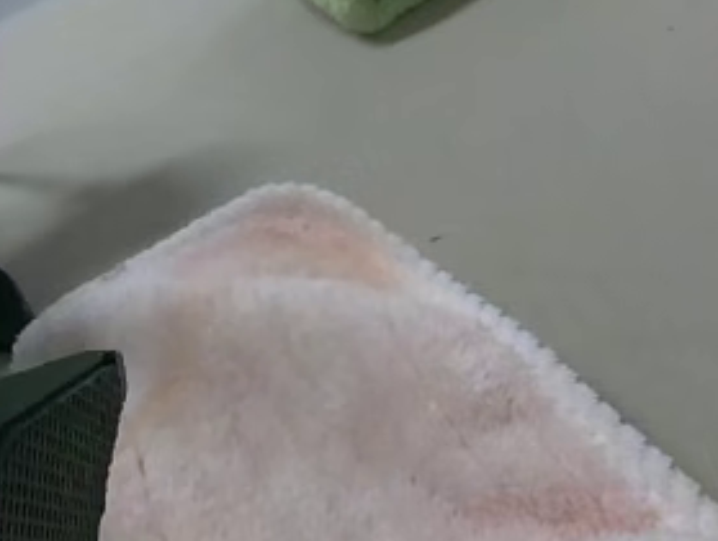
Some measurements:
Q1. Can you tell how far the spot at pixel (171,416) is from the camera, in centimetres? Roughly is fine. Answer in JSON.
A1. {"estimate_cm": 27}

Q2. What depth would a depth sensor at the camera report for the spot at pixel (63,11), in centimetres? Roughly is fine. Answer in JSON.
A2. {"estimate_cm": 58}

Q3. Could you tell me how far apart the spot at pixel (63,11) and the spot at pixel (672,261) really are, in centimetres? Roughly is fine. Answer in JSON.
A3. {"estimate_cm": 43}

